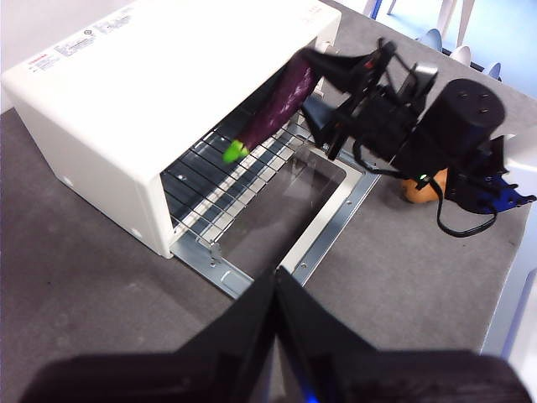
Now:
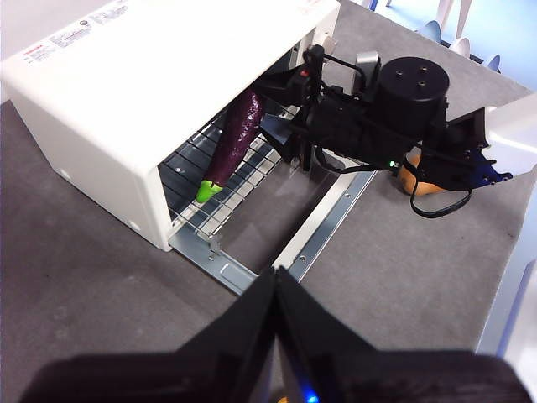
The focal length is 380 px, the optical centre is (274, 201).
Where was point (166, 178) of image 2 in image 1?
[168, 185]
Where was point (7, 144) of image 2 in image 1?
[11, 152]
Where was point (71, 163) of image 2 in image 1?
[74, 170]
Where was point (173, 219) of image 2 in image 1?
[174, 226]
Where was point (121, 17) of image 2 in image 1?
[124, 26]
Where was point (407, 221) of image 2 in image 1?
[408, 228]
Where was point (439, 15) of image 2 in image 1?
[439, 23]
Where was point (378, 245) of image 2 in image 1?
[379, 253]
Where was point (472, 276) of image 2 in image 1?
[474, 284]
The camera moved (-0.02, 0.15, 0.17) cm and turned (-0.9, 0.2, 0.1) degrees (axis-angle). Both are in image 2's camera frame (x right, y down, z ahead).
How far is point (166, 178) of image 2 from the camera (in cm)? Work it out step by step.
Match in image 1: (168, 185)
Lens distortion: small
Without the rotation = (168, 185) rotated by (0.9, -0.2, -0.1) degrees = (166, 179)
Parallax in y = 179 − 178 = 1 px, too small to triangulate
Estimated depth ≈ 52.5 cm
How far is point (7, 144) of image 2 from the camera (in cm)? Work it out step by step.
Match in image 1: (11, 152)
Lens distortion: small
Without the rotation = (11, 152) rotated by (0.9, -0.2, -0.1) degrees = (8, 146)
Parallax in y = 146 − 144 = 2 px, too small to triangulate
Estimated depth ≈ 57.3 cm
